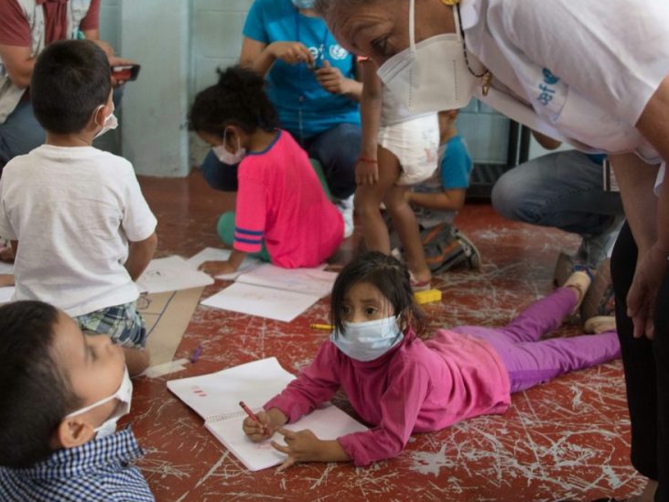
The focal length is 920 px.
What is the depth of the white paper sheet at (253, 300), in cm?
285.7
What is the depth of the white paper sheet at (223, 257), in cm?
327.7
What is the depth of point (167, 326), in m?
2.711
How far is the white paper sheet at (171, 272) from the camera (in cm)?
304.3
